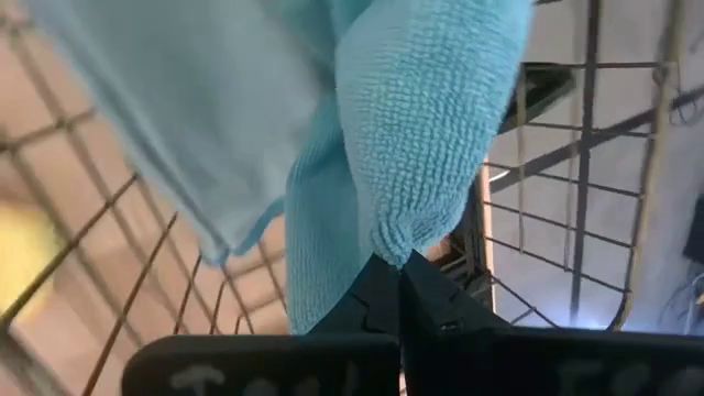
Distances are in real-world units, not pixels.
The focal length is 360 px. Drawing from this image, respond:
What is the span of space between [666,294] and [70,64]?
3462 mm

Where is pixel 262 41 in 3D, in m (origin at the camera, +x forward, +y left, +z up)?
(0.175, 0.045, 0.079)

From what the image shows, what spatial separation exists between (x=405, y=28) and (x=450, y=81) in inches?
0.85

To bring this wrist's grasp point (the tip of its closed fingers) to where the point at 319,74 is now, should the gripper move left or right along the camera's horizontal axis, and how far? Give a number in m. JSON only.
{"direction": "left", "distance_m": 0.028}

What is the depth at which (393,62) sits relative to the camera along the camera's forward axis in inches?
4.27

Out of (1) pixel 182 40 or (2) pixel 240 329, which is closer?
(1) pixel 182 40

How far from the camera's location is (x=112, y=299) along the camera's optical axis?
0.194 m

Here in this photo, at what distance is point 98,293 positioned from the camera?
190 millimetres

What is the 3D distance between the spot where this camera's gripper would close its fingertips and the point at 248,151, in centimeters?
11.6

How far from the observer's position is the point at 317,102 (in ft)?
0.620

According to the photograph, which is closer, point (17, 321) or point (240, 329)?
point (17, 321)

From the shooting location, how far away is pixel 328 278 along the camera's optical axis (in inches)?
4.12

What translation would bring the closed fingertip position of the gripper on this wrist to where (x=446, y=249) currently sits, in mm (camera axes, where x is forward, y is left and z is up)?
(173, -62, -20)

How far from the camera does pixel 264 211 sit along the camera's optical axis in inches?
8.03

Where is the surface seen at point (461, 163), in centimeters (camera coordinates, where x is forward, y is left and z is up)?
(10.7, -3.2, 1.1)

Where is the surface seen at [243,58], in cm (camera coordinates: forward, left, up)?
(17.6, 5.5, 7.0)

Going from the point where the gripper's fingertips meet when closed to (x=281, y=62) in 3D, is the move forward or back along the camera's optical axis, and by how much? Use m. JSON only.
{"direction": "forward", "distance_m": 0.071}

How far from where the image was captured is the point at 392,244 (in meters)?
0.102

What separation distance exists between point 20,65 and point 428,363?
0.641 feet

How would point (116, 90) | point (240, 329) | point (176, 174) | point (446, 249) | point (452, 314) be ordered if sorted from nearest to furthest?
point (452, 314)
point (116, 90)
point (176, 174)
point (240, 329)
point (446, 249)

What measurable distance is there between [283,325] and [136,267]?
0.328 feet

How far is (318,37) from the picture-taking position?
0.581ft

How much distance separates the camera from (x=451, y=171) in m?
0.107

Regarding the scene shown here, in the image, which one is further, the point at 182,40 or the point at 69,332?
the point at 69,332

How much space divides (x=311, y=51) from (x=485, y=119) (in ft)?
0.349

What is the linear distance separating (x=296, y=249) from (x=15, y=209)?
0.485 ft

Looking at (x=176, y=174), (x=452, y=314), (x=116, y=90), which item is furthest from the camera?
(x=176, y=174)
